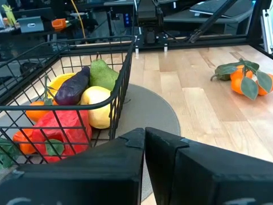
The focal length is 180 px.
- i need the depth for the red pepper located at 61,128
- 22 cm
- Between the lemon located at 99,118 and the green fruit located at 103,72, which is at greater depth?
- the green fruit
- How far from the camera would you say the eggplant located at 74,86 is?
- 31 cm
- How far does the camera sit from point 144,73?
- 54 cm
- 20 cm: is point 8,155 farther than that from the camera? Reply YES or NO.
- YES
